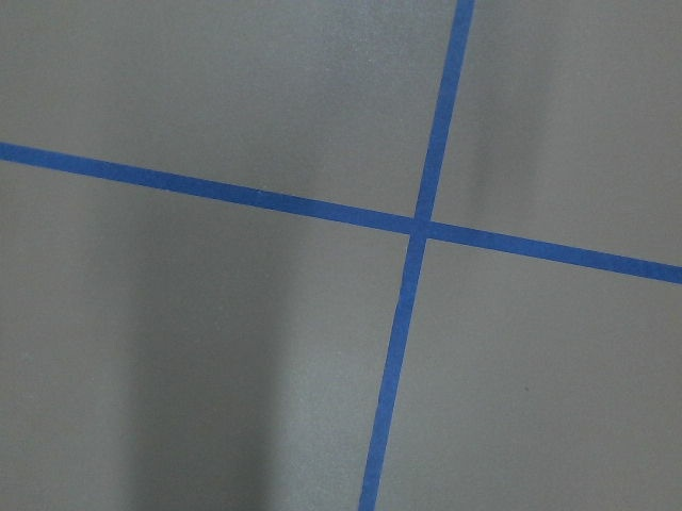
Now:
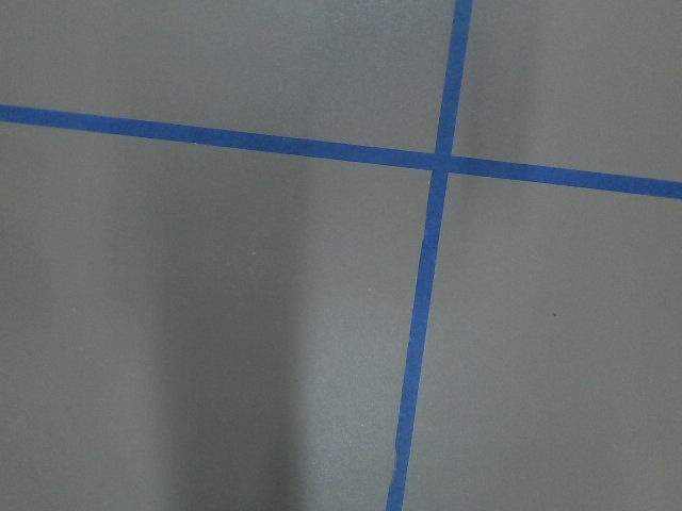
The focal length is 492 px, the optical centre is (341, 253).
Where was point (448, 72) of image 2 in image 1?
[432, 137]
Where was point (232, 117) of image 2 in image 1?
[207, 167]
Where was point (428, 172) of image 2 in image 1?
[406, 237]
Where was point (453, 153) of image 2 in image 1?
[432, 219]
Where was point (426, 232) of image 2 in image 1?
[401, 297]
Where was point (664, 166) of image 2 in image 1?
[644, 245]
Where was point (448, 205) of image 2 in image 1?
[424, 271]
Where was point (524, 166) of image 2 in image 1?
[504, 236]
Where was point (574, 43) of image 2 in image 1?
[561, 116]
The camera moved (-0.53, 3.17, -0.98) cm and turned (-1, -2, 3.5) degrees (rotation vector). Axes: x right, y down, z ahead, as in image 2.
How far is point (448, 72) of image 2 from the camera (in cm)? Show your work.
Match in image 1: (432, 137)
Lens distortion: small
Corrected for the turn = (432, 137) rotated by (1, 2, -3.5) degrees = (443, 121)
Disparity in y = 121 - 72 = 49 px
Pixels from centre = 121 - 253 = -132 px
Depth = (focal length × move down - pixels from centre × move ahead) / disparity = (492 × 3.17 - (-132) × (-0.98)) / 49 = (1559.64 - 129.36) / 49 = 1430.28 / 49 = 29.2 cm
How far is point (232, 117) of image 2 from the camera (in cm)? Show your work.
Match in image 1: (207, 167)
Lens distortion: small
Corrected for the turn = (207, 167) rotated by (1, 2, -3.5) degrees = (220, 167)
Disparity in y = 167 - 117 = 50 px
Pixels from centre = 167 - 253 = -86 px
Depth = (focal length × move down - pixels from centre × move ahead) / disparity = (492 × 3.17 - (-86) × (-0.98)) / 50 = (1559.64 - 84.28) / 50 = 1475.36 / 50 = 29.5 cm
